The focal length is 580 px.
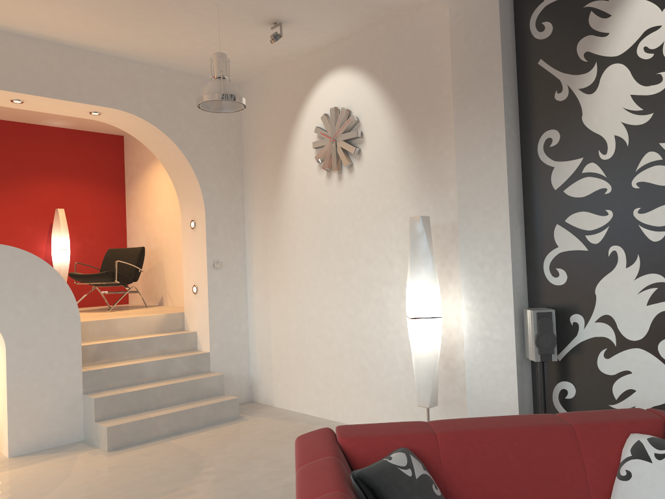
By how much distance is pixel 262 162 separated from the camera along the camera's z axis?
6139 millimetres

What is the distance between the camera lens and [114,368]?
529cm

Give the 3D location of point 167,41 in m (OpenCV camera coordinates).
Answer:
(-1.47, -1.85, 5.13)

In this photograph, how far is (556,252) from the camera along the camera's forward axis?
151 inches

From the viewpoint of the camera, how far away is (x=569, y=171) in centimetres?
376

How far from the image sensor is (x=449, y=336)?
14.6ft

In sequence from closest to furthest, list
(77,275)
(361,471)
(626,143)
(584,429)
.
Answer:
1. (361,471)
2. (584,429)
3. (626,143)
4. (77,275)

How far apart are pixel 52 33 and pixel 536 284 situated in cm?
438

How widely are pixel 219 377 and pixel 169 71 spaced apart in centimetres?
313

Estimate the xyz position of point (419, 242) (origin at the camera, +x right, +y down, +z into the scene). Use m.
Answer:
(0.62, -0.05, 4.12)

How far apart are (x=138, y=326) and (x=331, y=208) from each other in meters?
2.41

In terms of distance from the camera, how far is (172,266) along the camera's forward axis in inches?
297

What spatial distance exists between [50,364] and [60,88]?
240cm

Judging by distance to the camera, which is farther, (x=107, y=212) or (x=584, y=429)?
(x=107, y=212)

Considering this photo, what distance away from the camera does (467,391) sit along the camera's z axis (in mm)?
4102

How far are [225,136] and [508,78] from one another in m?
3.31

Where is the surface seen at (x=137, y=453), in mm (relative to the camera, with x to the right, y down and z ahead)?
(-1569, 1642, 4629)

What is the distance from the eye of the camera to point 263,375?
616 cm

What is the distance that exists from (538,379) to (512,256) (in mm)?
817

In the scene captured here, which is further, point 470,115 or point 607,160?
point 470,115

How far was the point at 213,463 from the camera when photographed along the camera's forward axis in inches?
170

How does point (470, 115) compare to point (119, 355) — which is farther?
point (119, 355)

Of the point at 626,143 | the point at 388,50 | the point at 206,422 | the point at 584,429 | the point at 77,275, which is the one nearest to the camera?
the point at 584,429
